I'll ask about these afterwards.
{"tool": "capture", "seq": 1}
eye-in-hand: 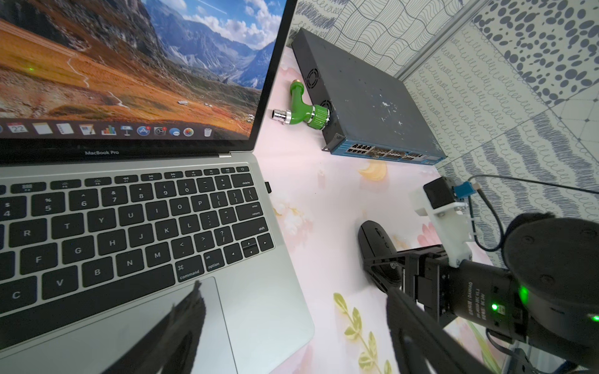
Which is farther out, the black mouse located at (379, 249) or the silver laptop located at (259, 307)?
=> The black mouse.
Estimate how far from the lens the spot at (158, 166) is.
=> ~211 mm.
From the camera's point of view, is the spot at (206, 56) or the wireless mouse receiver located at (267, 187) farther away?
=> The wireless mouse receiver located at (267, 187).
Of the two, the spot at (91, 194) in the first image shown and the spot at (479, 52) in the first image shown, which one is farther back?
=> The spot at (479, 52) in the first image shown.
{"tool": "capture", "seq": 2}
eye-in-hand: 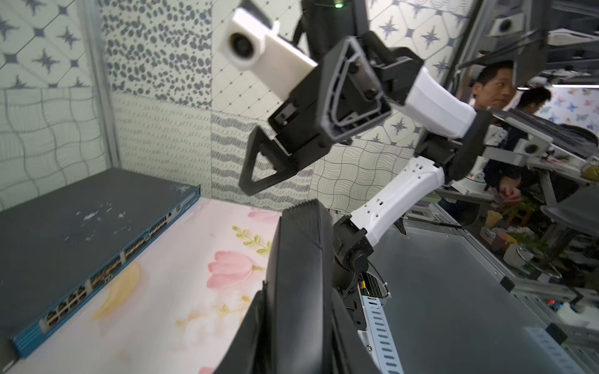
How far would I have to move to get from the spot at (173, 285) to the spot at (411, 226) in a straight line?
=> ~765 mm.
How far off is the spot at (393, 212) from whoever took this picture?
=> ~413 mm.
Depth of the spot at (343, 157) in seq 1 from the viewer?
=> ~409 mm.
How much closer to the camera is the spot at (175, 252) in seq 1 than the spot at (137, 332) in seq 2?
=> 153 mm.
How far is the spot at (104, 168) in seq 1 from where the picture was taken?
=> ~186 mm.
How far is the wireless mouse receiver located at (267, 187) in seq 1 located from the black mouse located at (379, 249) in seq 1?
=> ~184 mm.
